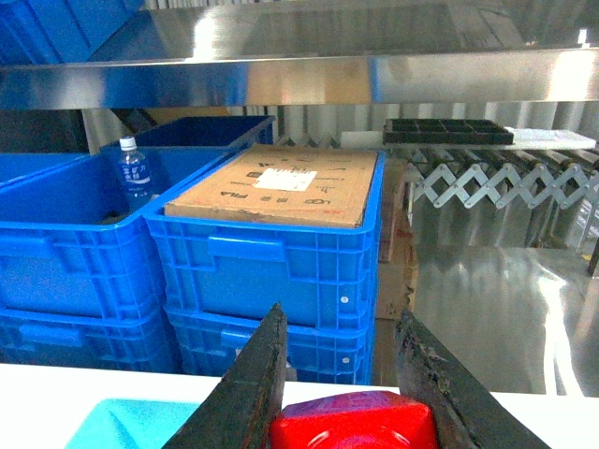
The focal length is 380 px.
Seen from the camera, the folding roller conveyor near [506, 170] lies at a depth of 127.9 centimeters.
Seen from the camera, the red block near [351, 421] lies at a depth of 7.2 centimeters.
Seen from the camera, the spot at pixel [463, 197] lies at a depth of 130.7 centimeters.
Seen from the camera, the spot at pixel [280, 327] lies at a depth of 8.7 centimeters.
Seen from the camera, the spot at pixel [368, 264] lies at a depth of 50.2 centimeters.
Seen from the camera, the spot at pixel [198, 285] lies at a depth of 54.4 centimeters.
